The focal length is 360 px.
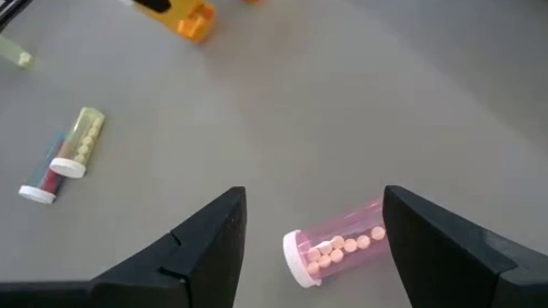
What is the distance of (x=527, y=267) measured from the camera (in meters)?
0.058

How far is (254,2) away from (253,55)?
0.064 metres

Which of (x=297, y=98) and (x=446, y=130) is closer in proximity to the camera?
(x=446, y=130)

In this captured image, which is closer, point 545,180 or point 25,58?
point 545,180

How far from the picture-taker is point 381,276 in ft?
0.556

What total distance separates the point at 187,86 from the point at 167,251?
0.262m

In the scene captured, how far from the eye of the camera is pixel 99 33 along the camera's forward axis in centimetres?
45.4

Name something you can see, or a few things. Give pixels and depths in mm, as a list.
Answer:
- pink bottle [332,242]: 170 mm

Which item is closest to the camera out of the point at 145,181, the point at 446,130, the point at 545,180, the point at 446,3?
the point at 545,180

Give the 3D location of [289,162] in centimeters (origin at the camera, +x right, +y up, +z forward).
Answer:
(1.0, -0.5, 22.4)

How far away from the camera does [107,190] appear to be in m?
0.306

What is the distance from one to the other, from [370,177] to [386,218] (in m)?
0.089

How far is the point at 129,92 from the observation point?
35.7 cm

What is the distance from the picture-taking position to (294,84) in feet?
0.820

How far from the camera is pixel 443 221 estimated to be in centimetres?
7.8

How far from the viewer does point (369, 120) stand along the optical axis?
20.8cm

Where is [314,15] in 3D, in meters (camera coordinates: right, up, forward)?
(0.031, 0.107, 0.271)
